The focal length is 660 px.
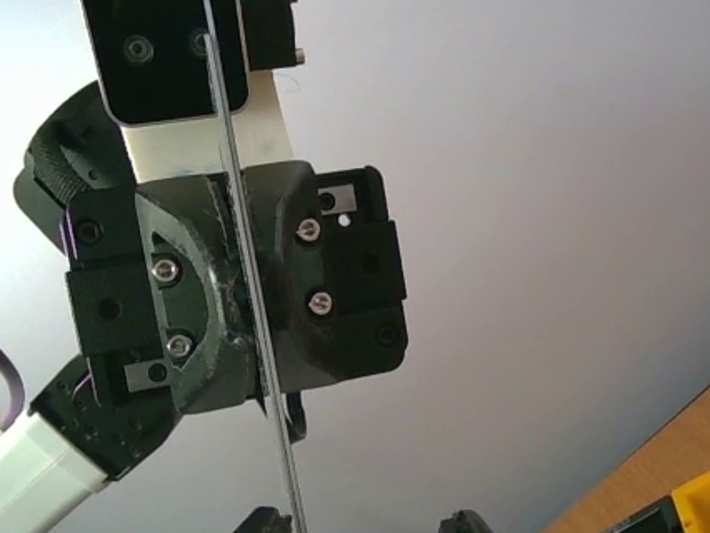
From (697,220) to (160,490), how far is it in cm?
64.5

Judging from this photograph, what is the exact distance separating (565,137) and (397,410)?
13.13 inches

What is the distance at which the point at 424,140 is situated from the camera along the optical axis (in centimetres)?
65.8

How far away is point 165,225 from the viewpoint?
16.6cm

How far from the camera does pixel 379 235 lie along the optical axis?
215 mm

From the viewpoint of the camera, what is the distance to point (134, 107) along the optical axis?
0.191 metres

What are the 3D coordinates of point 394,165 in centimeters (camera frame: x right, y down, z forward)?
(3.9, -10.0, 66.3)

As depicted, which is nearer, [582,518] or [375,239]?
[375,239]

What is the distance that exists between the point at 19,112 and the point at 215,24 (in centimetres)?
51.5

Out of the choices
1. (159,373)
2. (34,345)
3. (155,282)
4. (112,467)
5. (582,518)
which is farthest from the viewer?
(34,345)

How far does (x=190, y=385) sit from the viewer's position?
17.3 cm

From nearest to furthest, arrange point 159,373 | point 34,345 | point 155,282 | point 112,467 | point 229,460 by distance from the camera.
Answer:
point 155,282, point 159,373, point 112,467, point 34,345, point 229,460

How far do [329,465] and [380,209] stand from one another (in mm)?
557

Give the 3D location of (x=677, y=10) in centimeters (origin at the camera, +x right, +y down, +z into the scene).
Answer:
(30.9, -24.4, 63.4)

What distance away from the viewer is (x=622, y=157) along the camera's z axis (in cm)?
65.8

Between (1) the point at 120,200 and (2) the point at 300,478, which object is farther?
(2) the point at 300,478

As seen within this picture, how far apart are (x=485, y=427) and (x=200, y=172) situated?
576 mm

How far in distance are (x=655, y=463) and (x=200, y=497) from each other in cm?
47.9

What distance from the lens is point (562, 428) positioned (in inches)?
27.82

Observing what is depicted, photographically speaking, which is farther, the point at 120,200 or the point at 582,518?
the point at 582,518

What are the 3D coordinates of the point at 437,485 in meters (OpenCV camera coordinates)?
(0.093, 0.248, 0.721)

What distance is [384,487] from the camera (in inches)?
28.47

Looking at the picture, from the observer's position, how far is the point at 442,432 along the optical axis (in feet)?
2.330
